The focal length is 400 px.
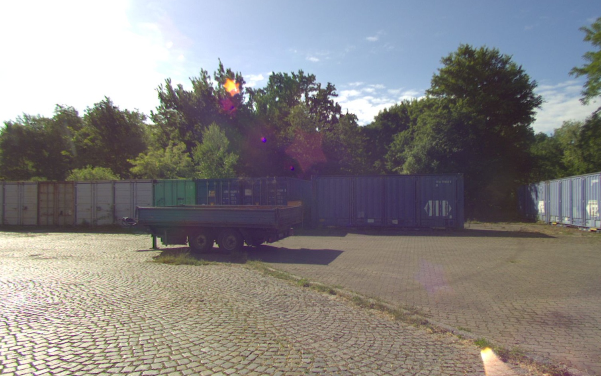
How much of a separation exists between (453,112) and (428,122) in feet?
8.51

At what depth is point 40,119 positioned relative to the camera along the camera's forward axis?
4909cm

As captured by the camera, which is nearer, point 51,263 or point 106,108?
point 51,263

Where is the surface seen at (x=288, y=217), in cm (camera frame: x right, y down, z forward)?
(-34, 88, 1219)

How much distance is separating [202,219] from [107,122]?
37.7 meters

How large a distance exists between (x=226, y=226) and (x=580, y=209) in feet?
55.5

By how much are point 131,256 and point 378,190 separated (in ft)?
36.6

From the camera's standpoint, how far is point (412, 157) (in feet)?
105

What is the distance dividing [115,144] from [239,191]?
28.1m

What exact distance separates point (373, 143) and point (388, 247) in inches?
2429

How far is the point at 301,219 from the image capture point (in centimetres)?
1348

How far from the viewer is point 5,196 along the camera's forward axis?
23706 mm

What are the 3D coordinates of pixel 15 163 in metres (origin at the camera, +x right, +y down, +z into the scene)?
(-33.25, -2.81, 48.30)

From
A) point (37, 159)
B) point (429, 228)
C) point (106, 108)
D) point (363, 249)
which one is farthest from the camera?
point (37, 159)

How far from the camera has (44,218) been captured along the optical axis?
2298 centimetres

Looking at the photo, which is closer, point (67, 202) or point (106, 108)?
point (67, 202)

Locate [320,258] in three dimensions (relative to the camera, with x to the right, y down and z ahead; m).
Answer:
(0.55, 1.84, 10.62)

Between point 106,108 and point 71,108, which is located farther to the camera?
point 71,108

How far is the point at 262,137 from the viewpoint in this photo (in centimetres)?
3905

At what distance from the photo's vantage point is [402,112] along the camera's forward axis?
67472mm

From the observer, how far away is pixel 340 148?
45638 mm

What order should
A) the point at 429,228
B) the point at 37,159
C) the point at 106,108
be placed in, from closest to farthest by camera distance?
the point at 429,228
the point at 106,108
the point at 37,159

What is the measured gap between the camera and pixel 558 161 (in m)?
40.2
